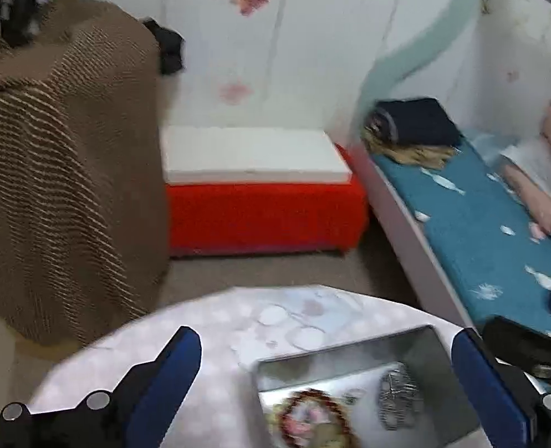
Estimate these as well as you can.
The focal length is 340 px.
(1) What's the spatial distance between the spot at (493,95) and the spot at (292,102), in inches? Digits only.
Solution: 37.4
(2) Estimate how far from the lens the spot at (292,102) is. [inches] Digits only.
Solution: 48.9
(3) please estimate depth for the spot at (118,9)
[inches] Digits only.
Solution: 25.3
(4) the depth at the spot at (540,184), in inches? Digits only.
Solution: 39.2
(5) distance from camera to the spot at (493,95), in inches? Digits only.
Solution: 50.2
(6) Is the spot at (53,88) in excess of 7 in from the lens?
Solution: yes
